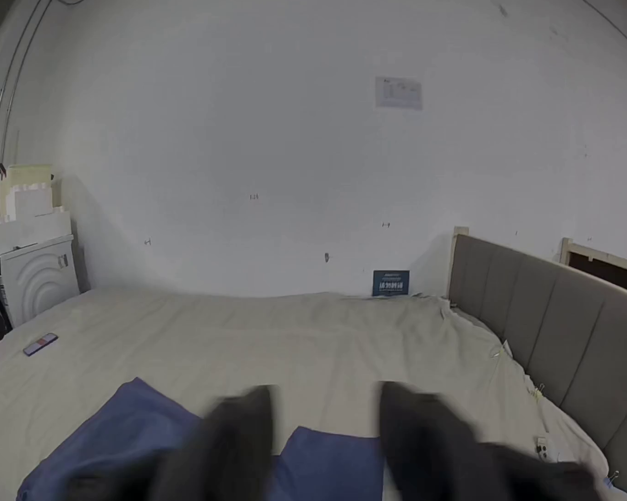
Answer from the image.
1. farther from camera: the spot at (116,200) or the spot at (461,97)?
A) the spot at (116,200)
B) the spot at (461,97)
A)
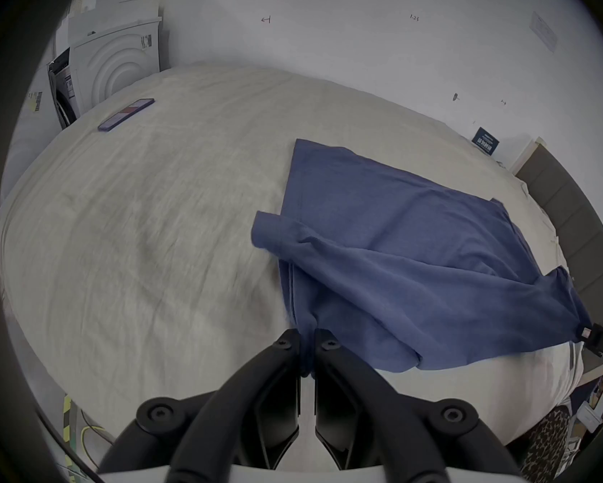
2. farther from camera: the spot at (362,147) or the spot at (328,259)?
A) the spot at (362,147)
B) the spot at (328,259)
A)
